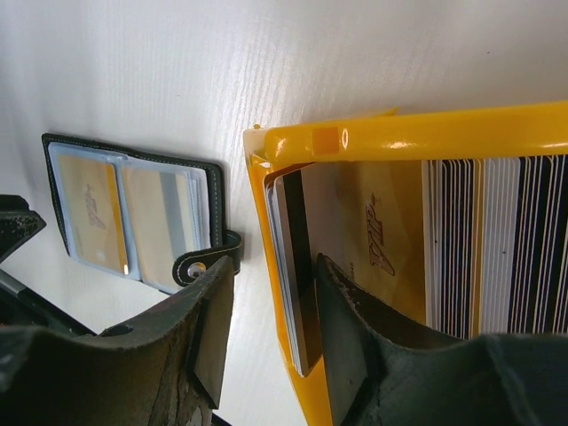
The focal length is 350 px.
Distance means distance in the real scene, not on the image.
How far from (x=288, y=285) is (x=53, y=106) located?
0.762ft

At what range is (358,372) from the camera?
2.70 inches

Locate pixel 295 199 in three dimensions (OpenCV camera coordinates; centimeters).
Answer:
(0.4, -0.6, 11.6)

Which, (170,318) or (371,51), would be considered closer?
(170,318)

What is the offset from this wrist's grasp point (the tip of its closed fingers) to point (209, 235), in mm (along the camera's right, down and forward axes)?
(-41, -8, 63)

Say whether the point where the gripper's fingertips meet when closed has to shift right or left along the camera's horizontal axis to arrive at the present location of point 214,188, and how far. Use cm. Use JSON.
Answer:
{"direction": "left", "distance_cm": 3.6}

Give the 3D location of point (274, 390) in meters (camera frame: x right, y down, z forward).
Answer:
(-0.007, 0.123, 0.244)

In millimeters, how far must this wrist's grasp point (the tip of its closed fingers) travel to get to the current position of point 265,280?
67

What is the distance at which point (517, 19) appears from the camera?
12.2 centimetres

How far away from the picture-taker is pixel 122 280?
280mm

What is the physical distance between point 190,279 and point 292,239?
0.088 meters

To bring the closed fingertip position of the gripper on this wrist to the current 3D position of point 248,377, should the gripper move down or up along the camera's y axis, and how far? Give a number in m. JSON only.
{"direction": "down", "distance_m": 0.098}

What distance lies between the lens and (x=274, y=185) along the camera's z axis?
107 mm

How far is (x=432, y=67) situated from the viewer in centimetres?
13.8

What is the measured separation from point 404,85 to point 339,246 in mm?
73

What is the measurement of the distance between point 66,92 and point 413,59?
8.82 inches

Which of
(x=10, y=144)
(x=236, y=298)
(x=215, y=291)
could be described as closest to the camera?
(x=215, y=291)

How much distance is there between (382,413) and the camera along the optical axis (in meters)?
0.062

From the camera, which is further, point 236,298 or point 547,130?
point 236,298

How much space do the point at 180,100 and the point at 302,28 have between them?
81 millimetres

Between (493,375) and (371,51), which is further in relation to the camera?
(371,51)

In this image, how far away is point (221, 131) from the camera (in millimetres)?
191

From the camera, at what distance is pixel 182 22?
0.589ft

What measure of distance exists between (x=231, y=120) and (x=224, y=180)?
0.035 meters

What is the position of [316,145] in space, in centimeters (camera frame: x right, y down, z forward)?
(0.8, -1.7, 8.5)

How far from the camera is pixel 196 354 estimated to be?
3.00 inches

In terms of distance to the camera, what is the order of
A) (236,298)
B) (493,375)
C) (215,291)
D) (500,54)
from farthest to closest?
1. (236,298)
2. (500,54)
3. (215,291)
4. (493,375)
